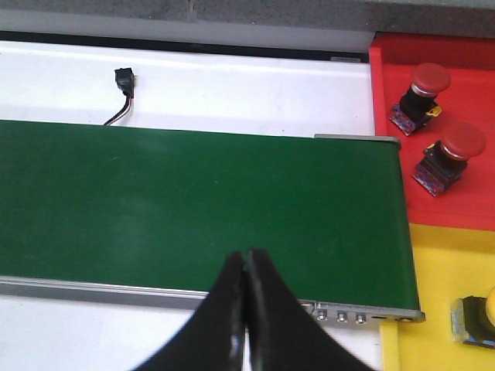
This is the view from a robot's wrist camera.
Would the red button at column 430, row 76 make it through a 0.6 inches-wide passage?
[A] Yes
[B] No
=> B
